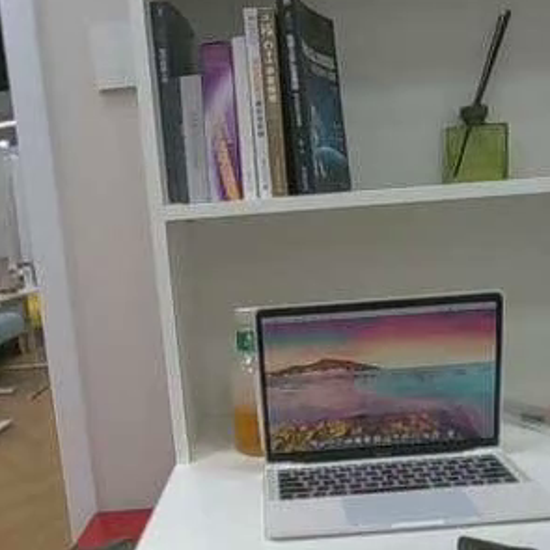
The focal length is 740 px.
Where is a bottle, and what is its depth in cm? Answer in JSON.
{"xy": [247, 431], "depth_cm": 101.6}
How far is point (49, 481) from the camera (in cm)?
328.6
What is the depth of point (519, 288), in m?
1.169
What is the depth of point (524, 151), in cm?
113.0
